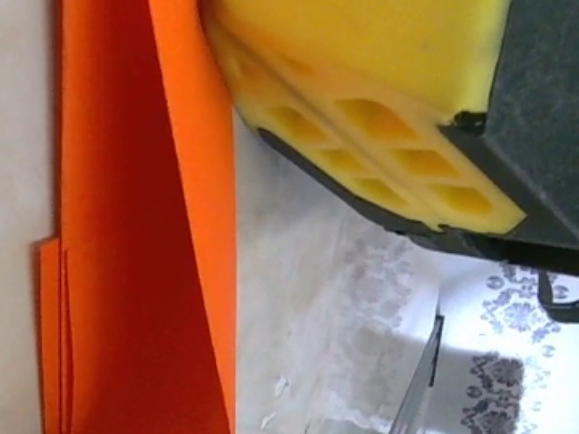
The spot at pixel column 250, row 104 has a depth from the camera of 0.109 m.
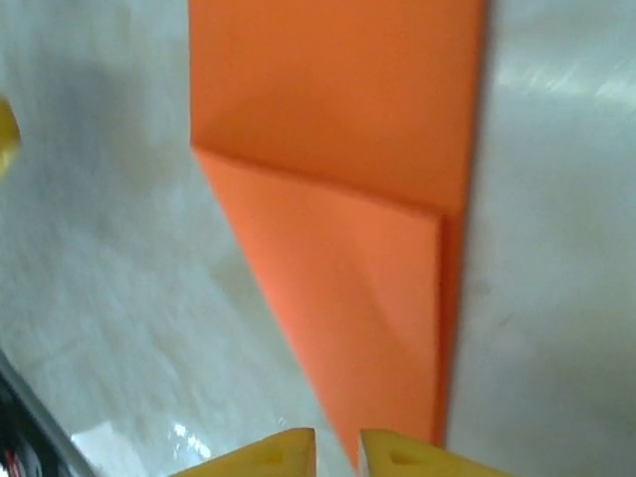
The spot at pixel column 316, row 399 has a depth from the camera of 0.152 m.
